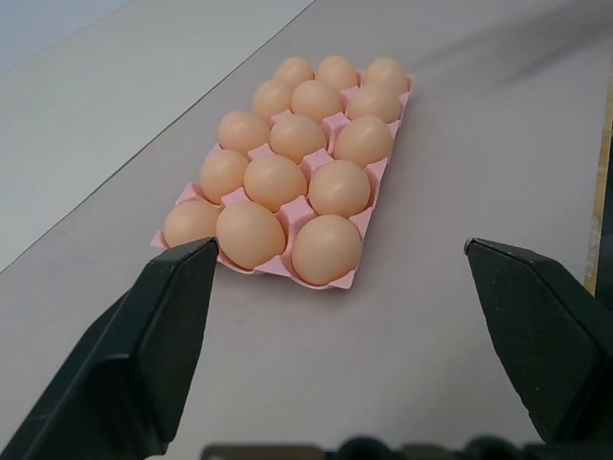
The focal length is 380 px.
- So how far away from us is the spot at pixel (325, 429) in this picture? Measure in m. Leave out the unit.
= 0.180
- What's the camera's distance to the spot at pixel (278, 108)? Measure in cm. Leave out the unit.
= 30.6
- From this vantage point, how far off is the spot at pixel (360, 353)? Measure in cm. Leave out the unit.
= 20.2
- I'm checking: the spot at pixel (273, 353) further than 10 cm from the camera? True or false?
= true
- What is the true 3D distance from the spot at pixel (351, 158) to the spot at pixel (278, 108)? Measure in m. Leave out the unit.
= 0.088
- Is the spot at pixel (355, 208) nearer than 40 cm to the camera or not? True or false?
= true
